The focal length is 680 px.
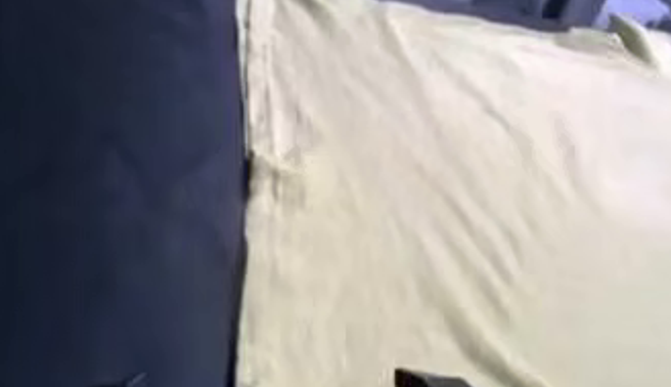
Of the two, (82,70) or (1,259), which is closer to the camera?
(1,259)

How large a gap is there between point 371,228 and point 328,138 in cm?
8.6

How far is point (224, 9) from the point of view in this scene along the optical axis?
55.4cm

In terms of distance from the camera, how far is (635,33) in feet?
2.40

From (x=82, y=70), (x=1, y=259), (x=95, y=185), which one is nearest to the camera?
(x=1, y=259)

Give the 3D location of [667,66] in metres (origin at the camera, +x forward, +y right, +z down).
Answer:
(0.701, 0.318, -0.121)

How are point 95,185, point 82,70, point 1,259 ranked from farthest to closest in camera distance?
point 82,70 > point 95,185 > point 1,259

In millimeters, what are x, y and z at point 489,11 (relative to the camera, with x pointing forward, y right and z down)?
(711, 152, -182)

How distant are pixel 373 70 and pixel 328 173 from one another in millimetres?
152

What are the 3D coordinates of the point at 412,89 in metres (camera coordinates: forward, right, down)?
(0.526, 0.056, -0.078)

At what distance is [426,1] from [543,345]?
1.418 ft

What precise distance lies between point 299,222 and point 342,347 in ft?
0.28

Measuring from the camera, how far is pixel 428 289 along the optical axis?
0.35m

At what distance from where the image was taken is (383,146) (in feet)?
1.48

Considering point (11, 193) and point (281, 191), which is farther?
point (281, 191)

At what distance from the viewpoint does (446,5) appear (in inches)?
27.38

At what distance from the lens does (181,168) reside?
376 millimetres

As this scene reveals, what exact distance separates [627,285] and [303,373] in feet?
0.70

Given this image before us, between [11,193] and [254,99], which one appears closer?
[11,193]

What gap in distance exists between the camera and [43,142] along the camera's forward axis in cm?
36.2

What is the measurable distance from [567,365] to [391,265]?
97 millimetres

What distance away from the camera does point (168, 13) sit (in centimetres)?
52.2

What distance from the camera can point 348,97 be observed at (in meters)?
0.49
